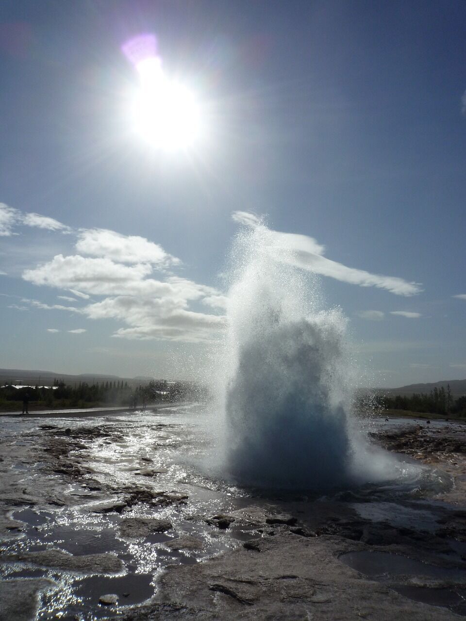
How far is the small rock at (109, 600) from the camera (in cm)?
445.7
